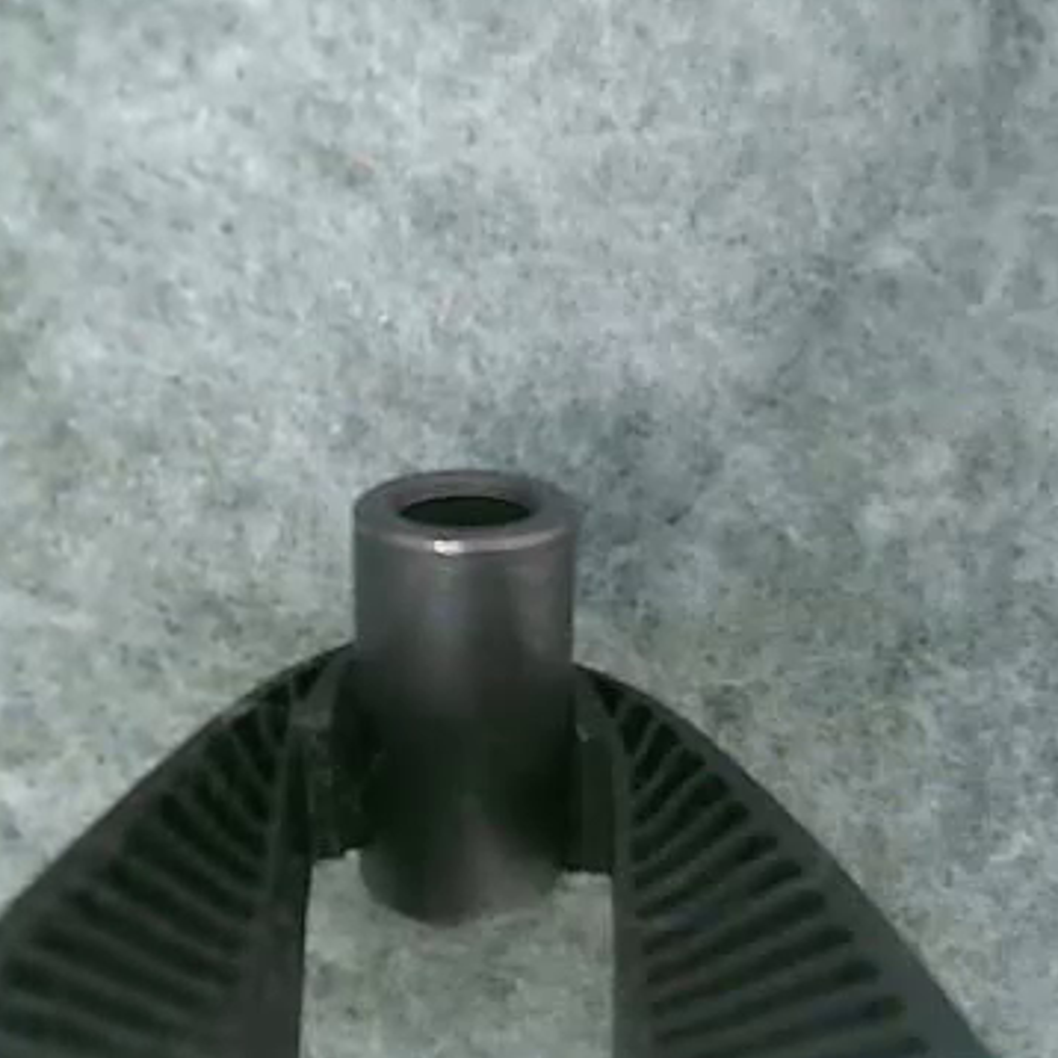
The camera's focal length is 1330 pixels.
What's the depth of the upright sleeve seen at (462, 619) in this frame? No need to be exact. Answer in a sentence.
It's roughly 4 inches from the lens.

